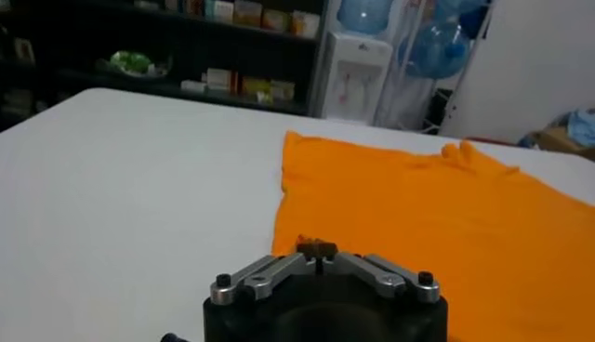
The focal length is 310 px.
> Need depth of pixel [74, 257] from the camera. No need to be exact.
28 centimetres
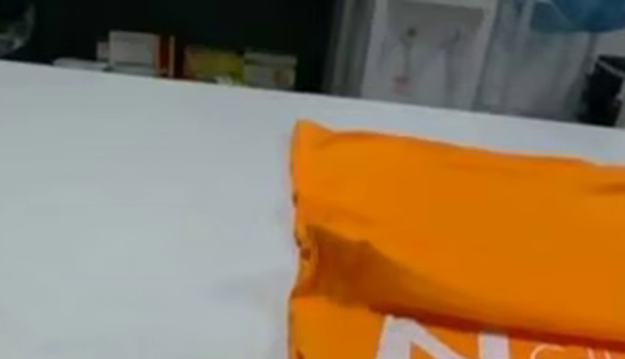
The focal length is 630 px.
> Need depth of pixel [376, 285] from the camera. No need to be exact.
30 centimetres
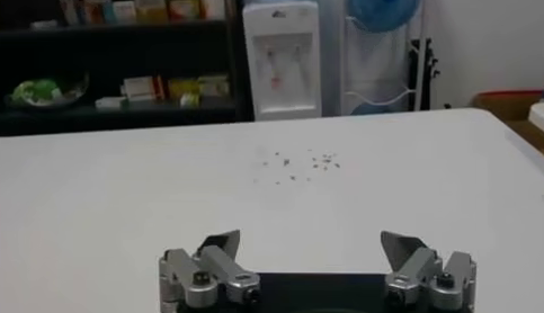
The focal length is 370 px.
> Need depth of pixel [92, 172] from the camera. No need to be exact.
53 centimetres
